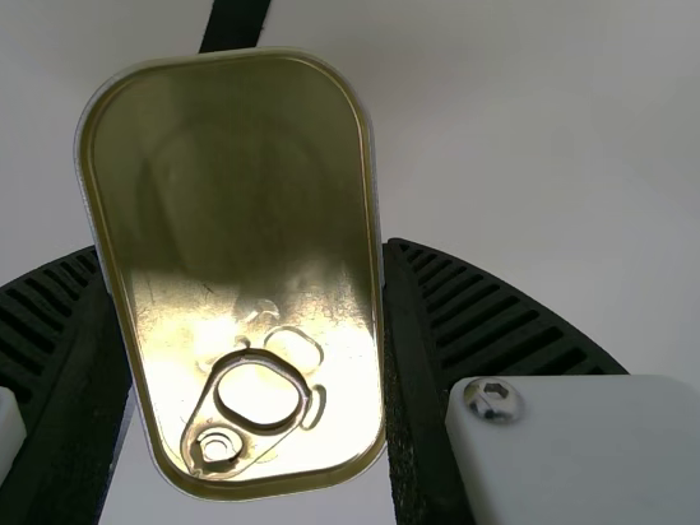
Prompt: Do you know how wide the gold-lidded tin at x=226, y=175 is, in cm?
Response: 5.3 cm

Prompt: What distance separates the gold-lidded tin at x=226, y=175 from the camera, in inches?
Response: 3.8 in

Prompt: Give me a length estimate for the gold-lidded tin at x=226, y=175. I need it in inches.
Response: 3.6 in

